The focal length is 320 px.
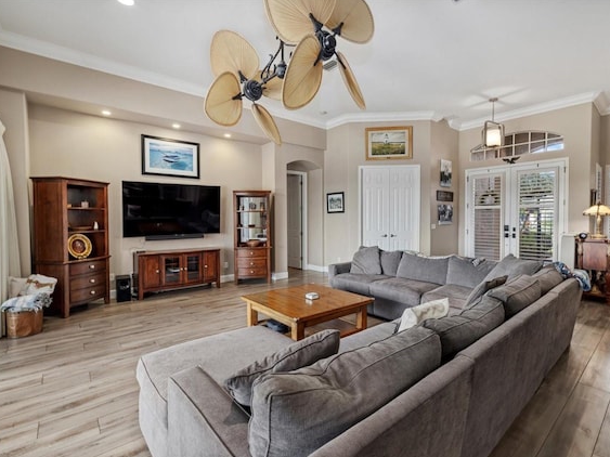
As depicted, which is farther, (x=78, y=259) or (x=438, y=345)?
(x=78, y=259)

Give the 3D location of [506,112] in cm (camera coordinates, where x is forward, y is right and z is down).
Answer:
(620, 394, -227)

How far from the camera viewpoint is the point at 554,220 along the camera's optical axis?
575 centimetres

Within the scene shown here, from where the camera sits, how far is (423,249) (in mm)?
6336

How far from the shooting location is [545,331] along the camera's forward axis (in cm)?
209

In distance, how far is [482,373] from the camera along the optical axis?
4.47ft

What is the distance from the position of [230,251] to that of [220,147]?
1956mm

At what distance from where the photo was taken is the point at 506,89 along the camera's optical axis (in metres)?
5.14

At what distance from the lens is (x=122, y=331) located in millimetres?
3549

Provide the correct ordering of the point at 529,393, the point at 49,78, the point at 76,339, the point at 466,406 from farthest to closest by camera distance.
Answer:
the point at 49,78 → the point at 76,339 → the point at 529,393 → the point at 466,406

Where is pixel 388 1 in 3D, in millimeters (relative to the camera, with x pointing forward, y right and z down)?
(3038, 792, -2145)

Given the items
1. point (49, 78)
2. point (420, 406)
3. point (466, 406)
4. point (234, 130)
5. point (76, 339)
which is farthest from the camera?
point (234, 130)

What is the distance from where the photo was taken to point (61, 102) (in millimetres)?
4269

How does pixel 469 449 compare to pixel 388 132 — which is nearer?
pixel 469 449

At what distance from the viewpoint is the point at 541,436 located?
5.95 ft

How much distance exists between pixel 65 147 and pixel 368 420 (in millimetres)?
5361

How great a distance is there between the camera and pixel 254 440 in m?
0.92

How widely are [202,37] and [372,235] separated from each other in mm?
4465

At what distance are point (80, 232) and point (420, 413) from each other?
4.74 metres

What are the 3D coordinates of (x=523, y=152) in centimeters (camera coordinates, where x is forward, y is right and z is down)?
(619, 427, -148)

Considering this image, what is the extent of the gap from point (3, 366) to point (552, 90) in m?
7.71

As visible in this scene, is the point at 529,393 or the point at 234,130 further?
the point at 234,130

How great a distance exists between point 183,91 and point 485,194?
6082mm
